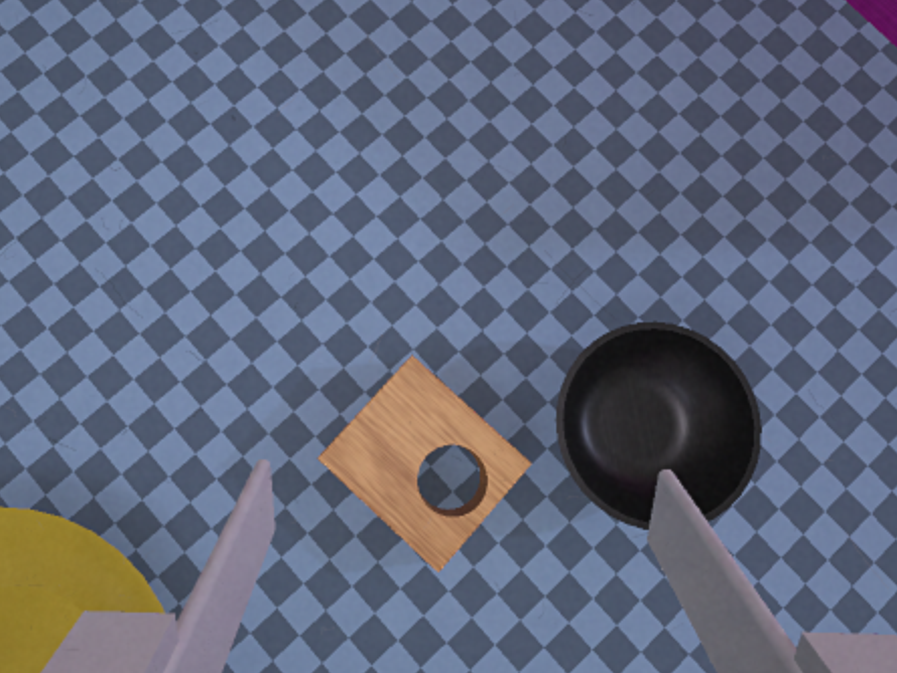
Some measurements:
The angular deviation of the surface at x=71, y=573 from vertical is 62°.
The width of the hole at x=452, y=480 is 29 mm.
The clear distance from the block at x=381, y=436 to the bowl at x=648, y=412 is 13 mm.
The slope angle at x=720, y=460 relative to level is 59°.
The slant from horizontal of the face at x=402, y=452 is 0°.
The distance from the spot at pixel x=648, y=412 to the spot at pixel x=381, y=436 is 123 mm.
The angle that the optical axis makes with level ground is 80°.
